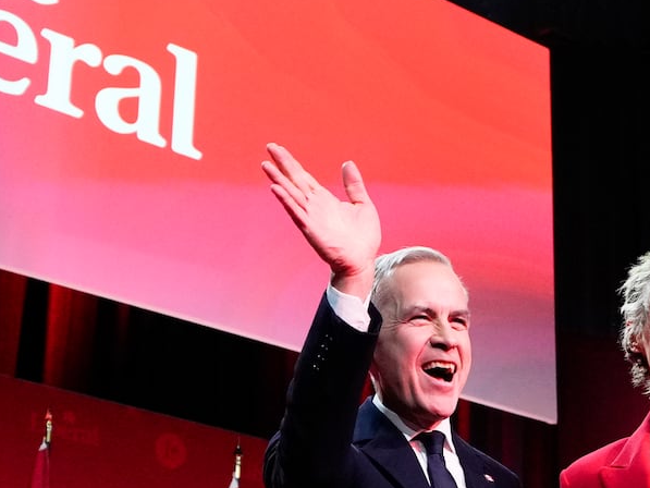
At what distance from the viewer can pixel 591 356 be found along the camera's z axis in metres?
5.20

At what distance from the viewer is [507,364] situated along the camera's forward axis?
3.82 meters

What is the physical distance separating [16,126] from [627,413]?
264 centimetres

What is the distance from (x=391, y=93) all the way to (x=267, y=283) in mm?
707

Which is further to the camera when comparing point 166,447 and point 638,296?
point 166,447

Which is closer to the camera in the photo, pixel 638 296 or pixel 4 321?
pixel 638 296

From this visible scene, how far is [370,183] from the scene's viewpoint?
3.78m

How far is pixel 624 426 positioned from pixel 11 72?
265 centimetres

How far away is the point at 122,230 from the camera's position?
333cm

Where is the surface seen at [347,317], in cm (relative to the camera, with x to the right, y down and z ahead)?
(3, 9, 184)

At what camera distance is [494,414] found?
5.32 meters

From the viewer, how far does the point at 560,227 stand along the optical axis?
5.72m

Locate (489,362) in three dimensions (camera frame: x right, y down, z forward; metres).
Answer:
(0.42, 0.30, 3.79)

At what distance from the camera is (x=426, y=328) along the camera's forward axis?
202 centimetres

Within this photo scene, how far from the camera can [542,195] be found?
4134 mm

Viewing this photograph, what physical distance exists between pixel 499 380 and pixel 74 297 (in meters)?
1.45

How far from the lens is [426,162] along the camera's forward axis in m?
3.93

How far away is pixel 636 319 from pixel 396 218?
1.52 metres

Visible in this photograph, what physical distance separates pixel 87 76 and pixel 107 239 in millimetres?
382

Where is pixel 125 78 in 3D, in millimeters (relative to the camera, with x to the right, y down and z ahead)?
(-442, -368, 3474)
